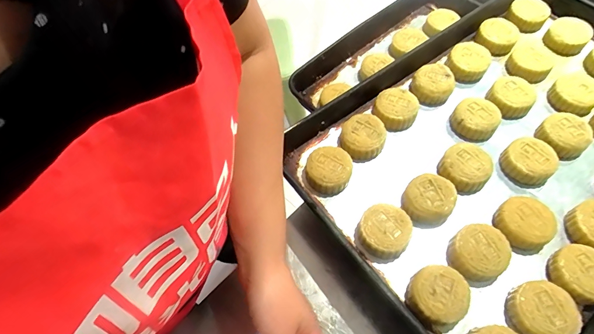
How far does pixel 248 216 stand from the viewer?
0.327 metres

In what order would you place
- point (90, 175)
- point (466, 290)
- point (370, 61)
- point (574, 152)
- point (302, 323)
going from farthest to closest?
1. point (370, 61)
2. point (574, 152)
3. point (466, 290)
4. point (302, 323)
5. point (90, 175)

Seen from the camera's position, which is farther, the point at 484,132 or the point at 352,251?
the point at 484,132

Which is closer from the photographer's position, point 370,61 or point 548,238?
point 548,238

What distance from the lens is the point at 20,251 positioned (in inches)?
5.20

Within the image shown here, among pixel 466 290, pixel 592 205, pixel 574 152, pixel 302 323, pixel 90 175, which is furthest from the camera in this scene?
pixel 574 152

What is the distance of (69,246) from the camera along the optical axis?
0.501ft

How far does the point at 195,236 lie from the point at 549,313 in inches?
14.57

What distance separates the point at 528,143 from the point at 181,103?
483mm

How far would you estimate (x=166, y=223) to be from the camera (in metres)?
0.198

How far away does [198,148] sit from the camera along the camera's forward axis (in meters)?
0.184

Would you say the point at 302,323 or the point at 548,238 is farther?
the point at 548,238

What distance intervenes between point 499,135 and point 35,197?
551 millimetres

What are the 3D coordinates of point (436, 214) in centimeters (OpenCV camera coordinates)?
(17.0, 5.8, 42.3)

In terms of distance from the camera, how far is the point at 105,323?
0.181 metres

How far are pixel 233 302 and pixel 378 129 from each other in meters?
0.356

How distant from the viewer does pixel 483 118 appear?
0.491 meters

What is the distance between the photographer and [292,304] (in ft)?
1.058

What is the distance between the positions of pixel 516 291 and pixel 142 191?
0.396 metres

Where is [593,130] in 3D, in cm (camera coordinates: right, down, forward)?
(41.9, -5.2, 49.2)

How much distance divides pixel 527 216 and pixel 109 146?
0.448 metres

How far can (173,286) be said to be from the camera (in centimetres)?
22.1

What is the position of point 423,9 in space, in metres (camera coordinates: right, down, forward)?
(0.259, -0.322, 0.708)
